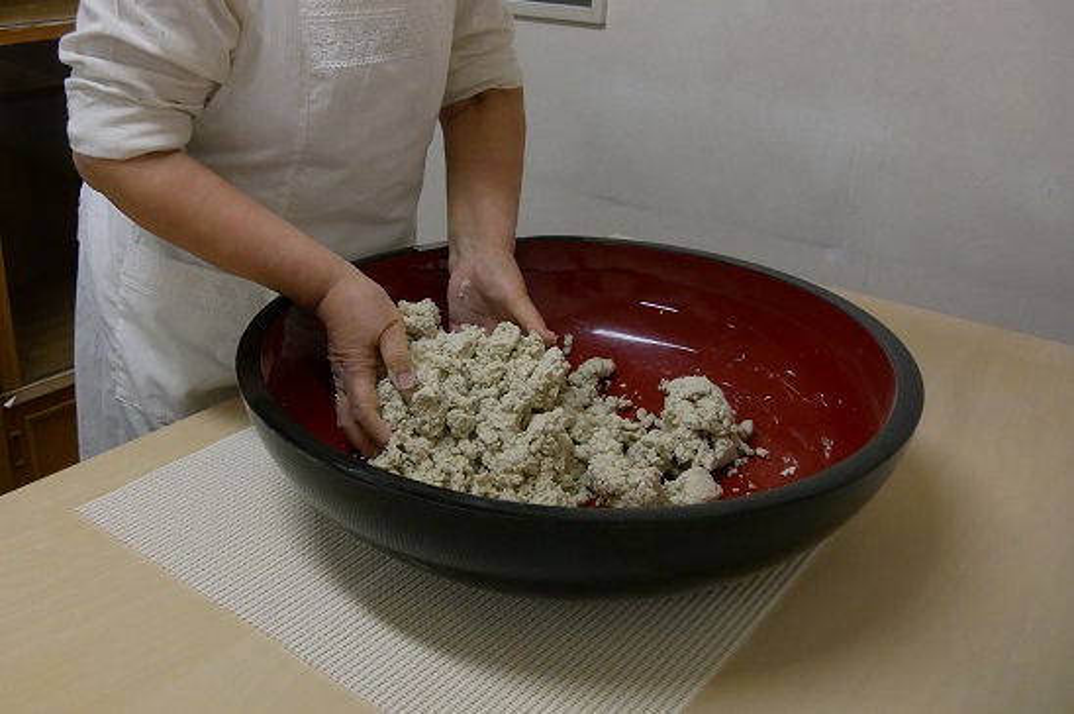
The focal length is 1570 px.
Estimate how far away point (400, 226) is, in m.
1.691
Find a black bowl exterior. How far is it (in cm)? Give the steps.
Location: (579, 530)
Edge pixels: (285, 471), (855, 512)
Size in the image = sqrt((855 - 285)**2 + (512 - 471)**2) = 571 px
Real size ~ 41.1 cm
Depth = focal length * real size / size in the image = 1570 * 41.1 / 571 = 113.0 cm
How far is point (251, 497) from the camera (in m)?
1.360
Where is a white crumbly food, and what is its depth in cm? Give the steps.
Location: (547, 422)
Edge pixels: (379, 391), (751, 454)
Size in the image = sqrt((751 - 379)**2 + (454 - 391)**2) = 377 px
Real size ~ 32.2 cm
Depth = focal length * real size / size in the image = 1570 * 32.2 / 377 = 134.1 cm
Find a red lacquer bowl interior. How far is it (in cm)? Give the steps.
Location: (655, 344)
Edge pixels: (291, 308), (890, 367)
Size in the image = sqrt((890 - 291)**2 + (367 - 308)**2) = 602 px
Real size ~ 58.0 cm
Depth = focal length * real size / size in the image = 1570 * 58.0 / 602 = 151.3 cm
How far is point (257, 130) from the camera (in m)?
1.496
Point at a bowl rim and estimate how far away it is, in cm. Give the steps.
Location: (494, 507)
Edge pixels: (247, 407), (918, 418)
Size in the image = sqrt((918 - 247)**2 + (418 - 407)**2) = 671 px
Real size ~ 50.9 cm
Depth = focal length * real size / size in the image = 1570 * 50.9 / 671 = 119.1 cm
